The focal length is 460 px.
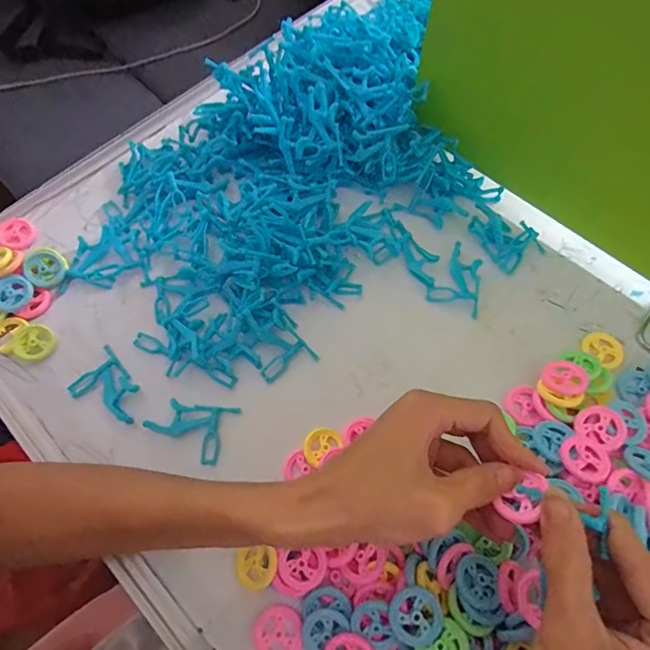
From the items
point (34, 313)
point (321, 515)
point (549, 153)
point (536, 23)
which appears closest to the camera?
point (321, 515)

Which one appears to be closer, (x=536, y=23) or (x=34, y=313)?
(x=34, y=313)

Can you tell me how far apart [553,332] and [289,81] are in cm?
29.9

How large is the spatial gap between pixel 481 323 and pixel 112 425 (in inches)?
11.32

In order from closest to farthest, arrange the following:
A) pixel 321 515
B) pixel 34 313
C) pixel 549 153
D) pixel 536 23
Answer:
pixel 321 515
pixel 34 313
pixel 536 23
pixel 549 153

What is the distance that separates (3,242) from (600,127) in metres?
0.56

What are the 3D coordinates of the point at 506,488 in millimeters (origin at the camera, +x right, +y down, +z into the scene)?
(95, 86, 240)

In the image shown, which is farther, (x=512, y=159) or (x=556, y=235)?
(x=512, y=159)

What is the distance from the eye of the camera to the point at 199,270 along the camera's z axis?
0.36 m

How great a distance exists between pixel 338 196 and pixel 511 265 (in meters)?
0.16

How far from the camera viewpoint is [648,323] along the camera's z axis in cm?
36.0

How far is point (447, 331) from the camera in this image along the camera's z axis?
359 mm

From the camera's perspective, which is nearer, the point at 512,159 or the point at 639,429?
the point at 639,429

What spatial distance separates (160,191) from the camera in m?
0.40

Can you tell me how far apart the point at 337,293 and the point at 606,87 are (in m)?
0.33

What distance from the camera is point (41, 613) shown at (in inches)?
24.49

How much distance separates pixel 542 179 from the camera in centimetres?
47.1

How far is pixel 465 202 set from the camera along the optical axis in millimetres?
396

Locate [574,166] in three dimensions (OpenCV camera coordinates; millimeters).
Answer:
(251, -159, 462)

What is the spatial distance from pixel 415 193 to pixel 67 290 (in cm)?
30.8

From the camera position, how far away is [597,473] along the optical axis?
287 millimetres

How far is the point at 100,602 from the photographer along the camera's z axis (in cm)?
51.5

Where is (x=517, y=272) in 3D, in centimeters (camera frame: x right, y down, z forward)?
(16.0, -4.4, 38.1)
